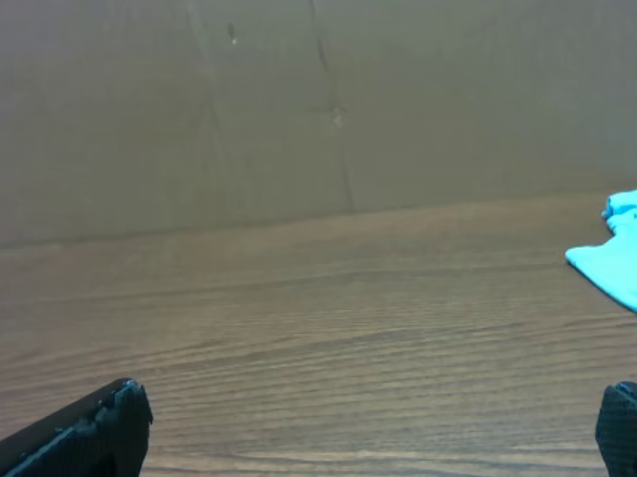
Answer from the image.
Operator: what is distance of point (148, 421) to the camera
(Unit: millimeters)
Robot: 103 millimeters.
Operator: what is distance of point (560, 103) to the camera
(Unit: millimeters)
Robot: 531 millimeters.
Operator: what is distance of point (166, 339) to the camera
(Unit: millimeters)
Robot: 471 millimeters.
Operator: what is distance of point (42, 392) to the camera
(Unit: millimeters)
Robot: 437 millimeters.
Operator: what is distance of point (499, 362) to the camera
(Unit: millimeters)
Robot: 346 millimeters.
